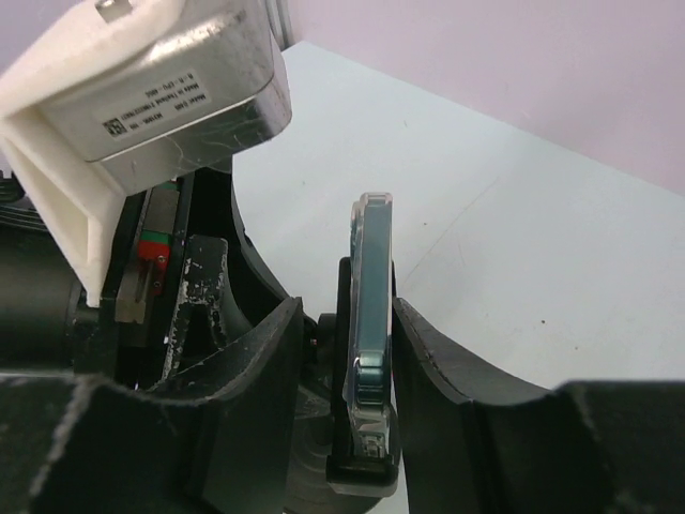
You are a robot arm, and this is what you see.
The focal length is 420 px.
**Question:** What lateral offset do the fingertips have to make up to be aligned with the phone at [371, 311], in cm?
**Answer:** Right by 0.9 cm.

